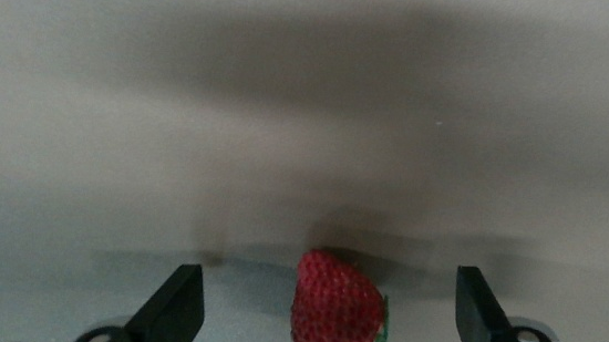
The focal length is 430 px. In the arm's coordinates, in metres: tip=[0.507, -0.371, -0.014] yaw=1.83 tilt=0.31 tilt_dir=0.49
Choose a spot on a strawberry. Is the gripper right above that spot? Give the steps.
Strawberry: pixel (338, 313)
Spot straight below the gripper: (330, 275)
Error right in the image ≈ 0.002 m
Error up in the image ≈ 0.012 m (measured in the arm's xy plane; from this camera angle, the point appears below the landing spot)
Image right, in the arm's axes = (cos(yaw), sin(yaw)) = (cos(1.83), sin(1.83)) = (-0.256, 0.967)
Image up, in the arm's axes = (-sin(yaw), cos(yaw)) = (-0.967, -0.256)
Move = error right * image right + error up * image up = 0.002 * (-0.256, 0.967) + 0.012 * (-0.967, -0.256) = (-0.012, -0.001) m
Goal = tip + move = (0.507, -0.371) + (-0.012, -0.001) = (0.495, -0.372) m
Distance to move = sqrt((-0.012)^2 + (-0.001)^2) = 0.012 m
Lined up (within 0.02 m)? 0.012 < 0.02, so yes
